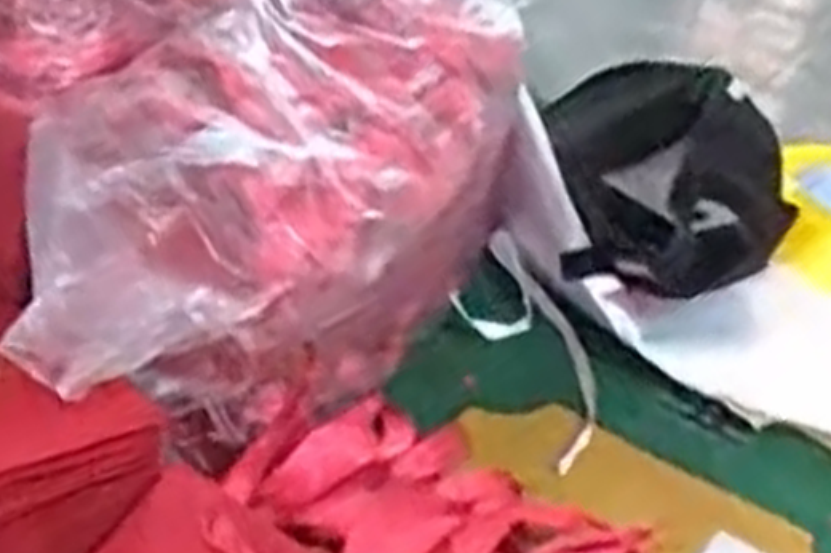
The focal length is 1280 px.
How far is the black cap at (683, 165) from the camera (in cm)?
81.5
